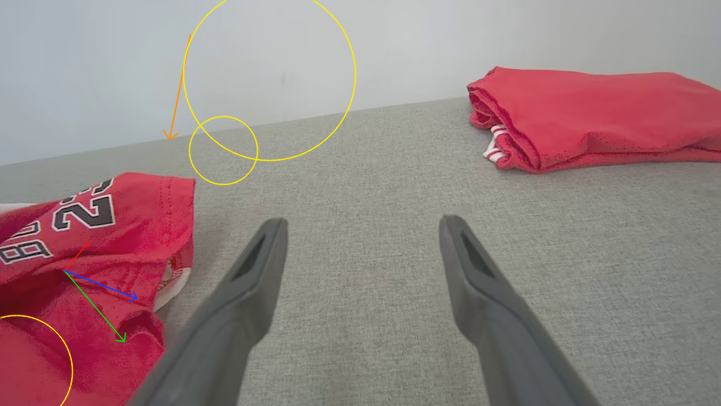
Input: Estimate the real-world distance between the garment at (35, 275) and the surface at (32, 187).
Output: 23.7 centimetres
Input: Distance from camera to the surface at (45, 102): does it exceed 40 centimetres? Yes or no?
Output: yes
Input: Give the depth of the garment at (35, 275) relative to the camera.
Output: 20.3 centimetres
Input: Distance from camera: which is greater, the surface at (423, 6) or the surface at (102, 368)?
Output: the surface at (423, 6)
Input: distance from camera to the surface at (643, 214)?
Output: 22.6 centimetres
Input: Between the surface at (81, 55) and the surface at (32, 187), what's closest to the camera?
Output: the surface at (32, 187)
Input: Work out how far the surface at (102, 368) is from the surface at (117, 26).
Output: 52.9 centimetres
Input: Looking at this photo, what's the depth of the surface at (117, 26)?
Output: 54.1 centimetres
